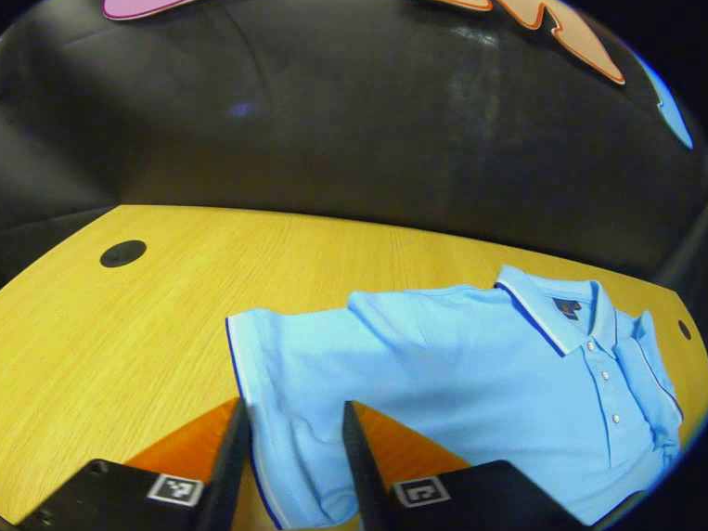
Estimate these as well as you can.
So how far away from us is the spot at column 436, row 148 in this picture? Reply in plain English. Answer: Around 270 mm.
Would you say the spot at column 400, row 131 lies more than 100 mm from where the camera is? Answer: yes
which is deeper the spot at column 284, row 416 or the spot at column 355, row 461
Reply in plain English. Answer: The spot at column 284, row 416.
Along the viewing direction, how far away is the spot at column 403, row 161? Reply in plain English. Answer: About 283 mm from the camera.
